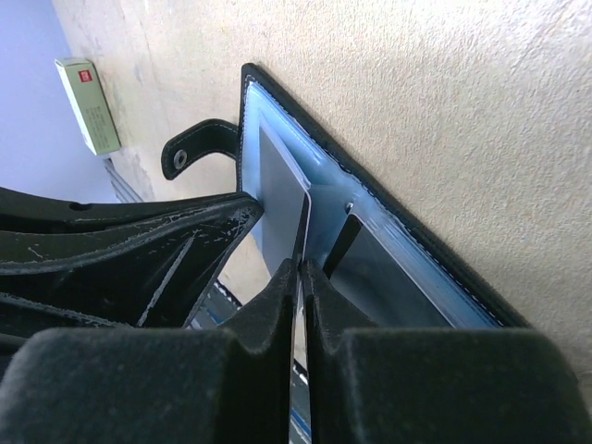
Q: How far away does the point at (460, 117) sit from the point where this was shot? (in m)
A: The point at (460, 117) is at a depth of 0.091 meters.
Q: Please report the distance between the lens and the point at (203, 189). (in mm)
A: The estimated depth of the point at (203, 189) from the camera is 279 millimeters.
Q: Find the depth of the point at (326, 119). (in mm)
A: Along the camera's viewing axis, the point at (326, 119) is 133 millimeters out.
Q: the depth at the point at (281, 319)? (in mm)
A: The camera sees the point at (281, 319) at a depth of 85 millimeters.
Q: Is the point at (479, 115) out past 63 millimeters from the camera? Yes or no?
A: Yes
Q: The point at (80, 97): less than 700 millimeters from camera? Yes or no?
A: Yes
